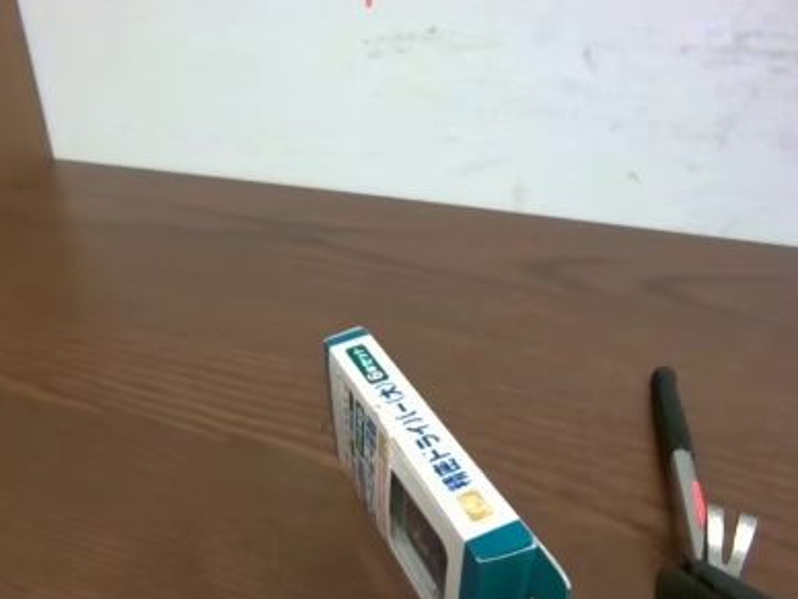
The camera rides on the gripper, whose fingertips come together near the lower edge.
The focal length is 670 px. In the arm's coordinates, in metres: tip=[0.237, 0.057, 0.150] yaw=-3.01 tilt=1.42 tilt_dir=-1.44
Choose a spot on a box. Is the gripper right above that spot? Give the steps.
Box: at (441, 495)
Spot straight below the gripper: below the image
Gap right in the image ≈ 0.039 m
Gap up in the image ≈ 0.100 m
Image right, in the arm's axes = (cos(yaw), sin(yaw)) = (cos(-3.01), sin(-3.01)) = (-0.991, -0.131)
Image up, in the arm's axes = (-sin(yaw), cos(yaw)) = (0.131, -0.991)
Move = gap right × image right + gap up × image up = 0.039 × (-0.991, -0.131) + 0.100 × (0.131, -0.991) = (-0.026, -0.104) m
New position = tip + move = (0.237, 0.057) + (-0.026, -0.104) = (0.211, -0.047) m
Distance to move = √((-0.026)² + (-0.104)²) = 0.107 m
Lined up (within 0.02 m)? 0.107 ≥ 0.02, so no
